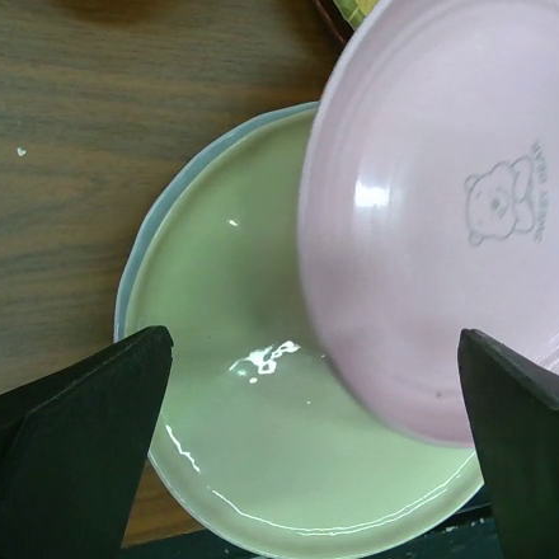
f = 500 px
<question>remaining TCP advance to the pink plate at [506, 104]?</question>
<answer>95 mm</answer>
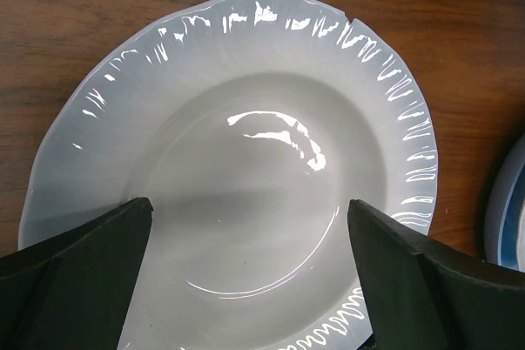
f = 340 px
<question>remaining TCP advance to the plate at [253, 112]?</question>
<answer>54 mm</answer>
